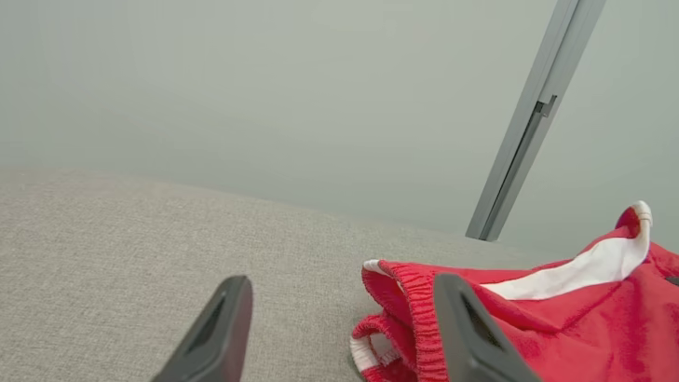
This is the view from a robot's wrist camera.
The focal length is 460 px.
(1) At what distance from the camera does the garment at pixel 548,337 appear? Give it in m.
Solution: 0.277 m from the camera.
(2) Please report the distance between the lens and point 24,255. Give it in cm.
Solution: It's 30.8 cm away.
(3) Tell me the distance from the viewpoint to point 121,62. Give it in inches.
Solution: About 26.5 in.
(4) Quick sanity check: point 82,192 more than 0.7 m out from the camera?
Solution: no
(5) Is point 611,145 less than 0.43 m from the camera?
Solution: no
